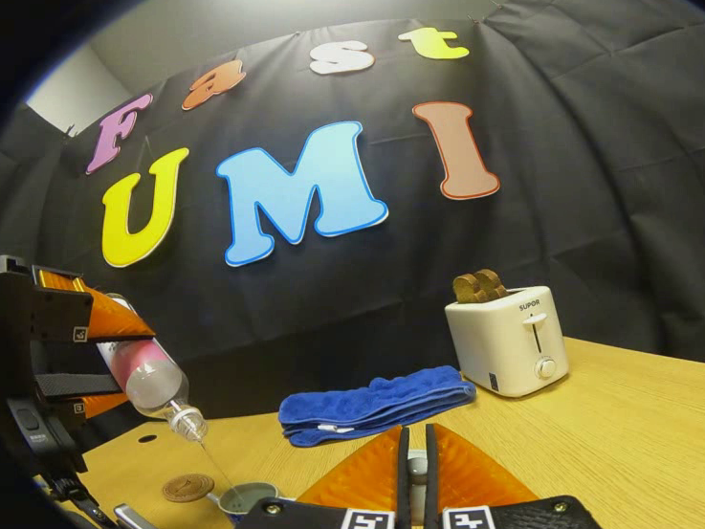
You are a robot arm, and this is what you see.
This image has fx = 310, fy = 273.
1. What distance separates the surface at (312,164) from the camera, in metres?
0.717 metres or so.
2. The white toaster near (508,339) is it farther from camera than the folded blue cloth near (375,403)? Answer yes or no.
no
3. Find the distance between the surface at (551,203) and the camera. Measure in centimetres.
The camera is 62.7 centimetres from the surface at (551,203).
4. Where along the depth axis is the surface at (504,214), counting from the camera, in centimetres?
Roughly 67.2 centimetres from the viewpoint.
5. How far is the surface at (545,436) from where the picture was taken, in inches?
It's about 8.9 inches away.
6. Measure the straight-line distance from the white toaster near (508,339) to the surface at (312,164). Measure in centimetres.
Close to 61.6 centimetres.
